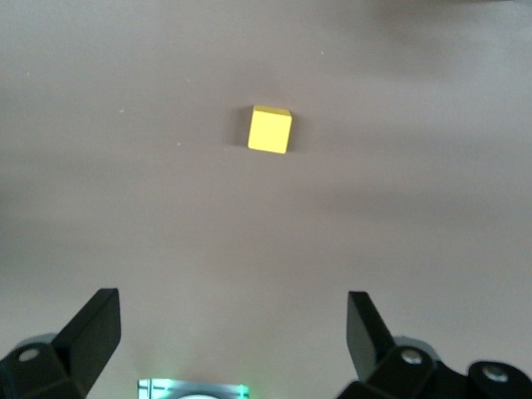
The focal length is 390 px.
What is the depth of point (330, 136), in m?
0.55
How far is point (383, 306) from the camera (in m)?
0.64
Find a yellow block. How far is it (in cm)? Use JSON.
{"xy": [271, 127], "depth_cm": 49.5}
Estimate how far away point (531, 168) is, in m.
0.57
